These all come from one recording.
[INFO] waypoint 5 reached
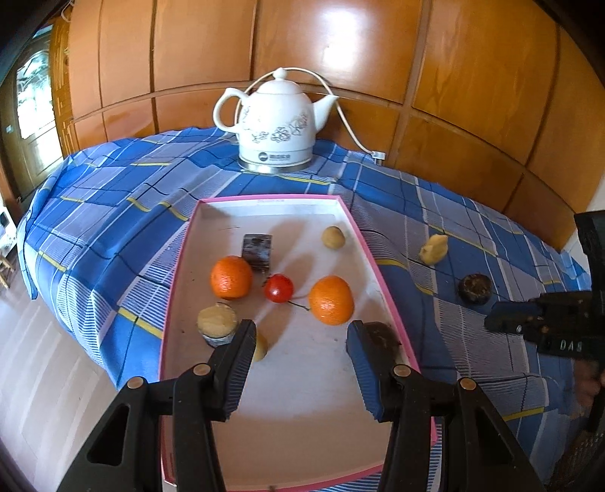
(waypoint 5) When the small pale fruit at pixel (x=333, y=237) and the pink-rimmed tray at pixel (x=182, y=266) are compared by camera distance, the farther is the small pale fruit.
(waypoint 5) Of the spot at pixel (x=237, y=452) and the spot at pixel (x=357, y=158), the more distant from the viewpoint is the spot at pixel (x=357, y=158).
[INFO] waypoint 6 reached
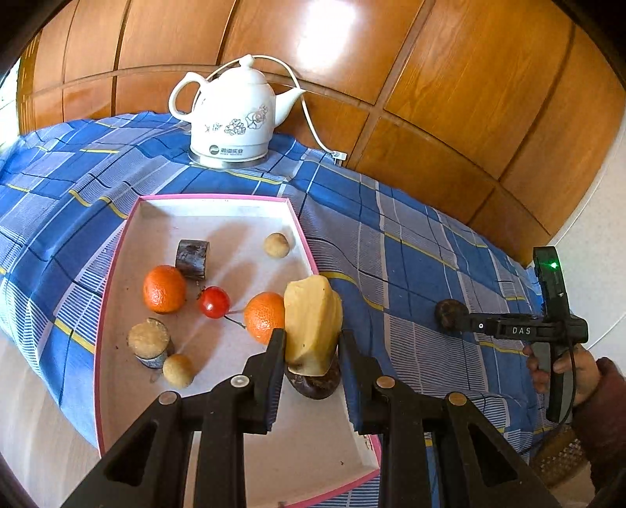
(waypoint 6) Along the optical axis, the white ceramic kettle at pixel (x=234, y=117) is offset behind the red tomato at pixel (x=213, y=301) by 118 mm.
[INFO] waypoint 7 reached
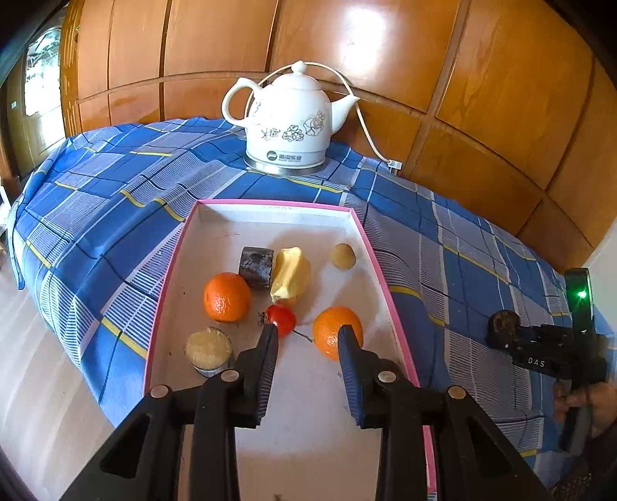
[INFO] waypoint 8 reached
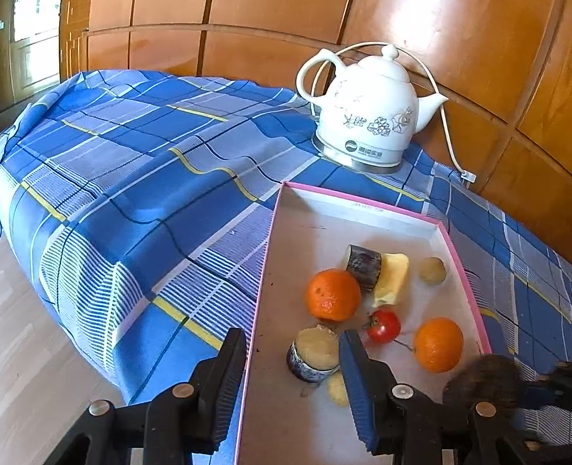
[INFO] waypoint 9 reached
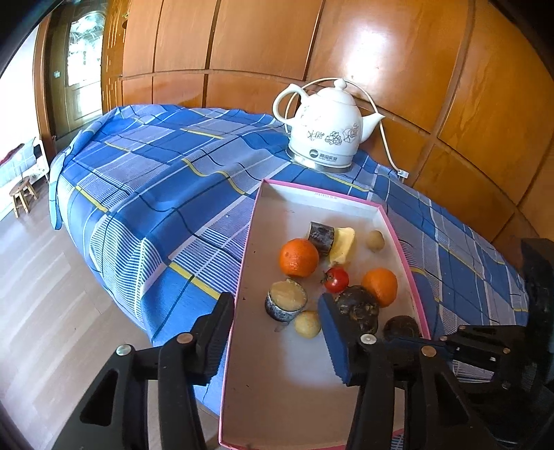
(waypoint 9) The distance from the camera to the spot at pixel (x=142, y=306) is 171 mm.
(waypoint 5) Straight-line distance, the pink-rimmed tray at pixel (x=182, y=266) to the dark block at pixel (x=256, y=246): 77 mm.
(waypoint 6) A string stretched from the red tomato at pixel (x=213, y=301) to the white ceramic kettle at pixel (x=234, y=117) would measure 286 mm.
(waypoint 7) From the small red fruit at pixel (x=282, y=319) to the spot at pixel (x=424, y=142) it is 502 mm.
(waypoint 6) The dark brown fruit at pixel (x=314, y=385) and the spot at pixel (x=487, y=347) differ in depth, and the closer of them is the dark brown fruit at pixel (x=314, y=385).
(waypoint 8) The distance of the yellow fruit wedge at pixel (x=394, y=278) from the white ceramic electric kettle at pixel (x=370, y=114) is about 254 mm.
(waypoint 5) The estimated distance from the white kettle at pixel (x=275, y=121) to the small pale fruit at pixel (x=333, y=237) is 235 mm.
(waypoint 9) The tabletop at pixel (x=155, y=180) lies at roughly 276 mm from the camera.
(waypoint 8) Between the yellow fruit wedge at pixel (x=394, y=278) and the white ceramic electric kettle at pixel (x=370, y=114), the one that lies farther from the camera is the white ceramic electric kettle.
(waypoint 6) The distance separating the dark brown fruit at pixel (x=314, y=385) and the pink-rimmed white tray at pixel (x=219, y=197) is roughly 222 mm.
